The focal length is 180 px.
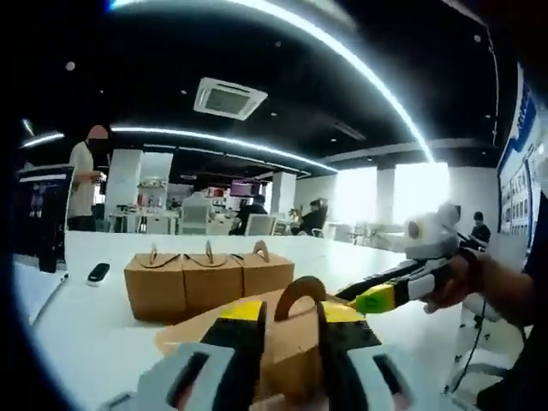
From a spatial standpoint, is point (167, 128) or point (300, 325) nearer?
point (300, 325)

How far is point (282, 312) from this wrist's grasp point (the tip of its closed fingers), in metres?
0.036

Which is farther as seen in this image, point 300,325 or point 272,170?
point 272,170

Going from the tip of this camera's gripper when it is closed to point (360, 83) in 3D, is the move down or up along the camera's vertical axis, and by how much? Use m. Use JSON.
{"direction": "up", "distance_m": 1.839}

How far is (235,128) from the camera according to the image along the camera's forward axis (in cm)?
321.3

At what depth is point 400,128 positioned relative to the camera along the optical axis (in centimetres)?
255.4

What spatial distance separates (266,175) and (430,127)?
5.174 m

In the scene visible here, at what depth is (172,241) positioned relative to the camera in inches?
28.81

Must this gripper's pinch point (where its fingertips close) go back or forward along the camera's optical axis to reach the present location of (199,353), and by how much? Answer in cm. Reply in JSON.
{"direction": "back", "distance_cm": 7.4}

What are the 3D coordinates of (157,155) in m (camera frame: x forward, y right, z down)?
(3.058, -2.893, -1.463)

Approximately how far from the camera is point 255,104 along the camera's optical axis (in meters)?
2.169

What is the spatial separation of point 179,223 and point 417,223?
112.05 inches

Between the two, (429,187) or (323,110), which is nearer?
(323,110)

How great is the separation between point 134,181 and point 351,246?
4.560m

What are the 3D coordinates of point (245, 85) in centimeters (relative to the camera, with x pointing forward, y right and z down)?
(175.6, -53.7, -171.3)

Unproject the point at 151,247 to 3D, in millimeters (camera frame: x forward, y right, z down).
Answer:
(578, -554, 106)

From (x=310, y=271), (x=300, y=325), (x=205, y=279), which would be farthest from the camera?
(x=310, y=271)

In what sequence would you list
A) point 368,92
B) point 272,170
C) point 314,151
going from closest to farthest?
point 368,92, point 314,151, point 272,170

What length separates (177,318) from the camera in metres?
0.210

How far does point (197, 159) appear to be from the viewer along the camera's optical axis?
15.838 ft

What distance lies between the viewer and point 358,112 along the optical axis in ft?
7.919

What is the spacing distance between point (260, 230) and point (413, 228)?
2.222 m

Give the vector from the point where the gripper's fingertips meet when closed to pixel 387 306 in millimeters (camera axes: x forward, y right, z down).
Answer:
(17, 99, 33)

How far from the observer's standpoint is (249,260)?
0.306 meters

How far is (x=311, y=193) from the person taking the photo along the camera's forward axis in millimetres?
5885

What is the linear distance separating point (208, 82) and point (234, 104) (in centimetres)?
61.1

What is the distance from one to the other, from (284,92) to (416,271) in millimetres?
2735
